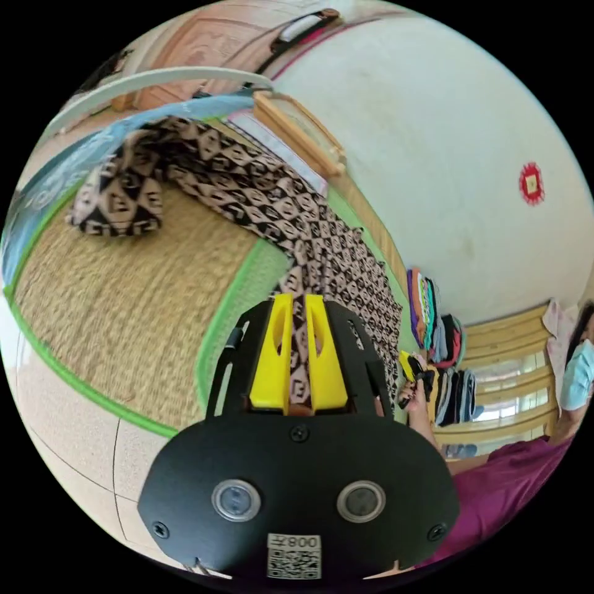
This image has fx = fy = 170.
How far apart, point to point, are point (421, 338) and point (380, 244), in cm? 72.0 cm.
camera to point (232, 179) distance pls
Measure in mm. 270 mm.
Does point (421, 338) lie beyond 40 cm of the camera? Yes.
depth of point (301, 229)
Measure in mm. 364 mm.
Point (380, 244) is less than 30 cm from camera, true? No.
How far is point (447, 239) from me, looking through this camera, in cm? 83.6 cm.
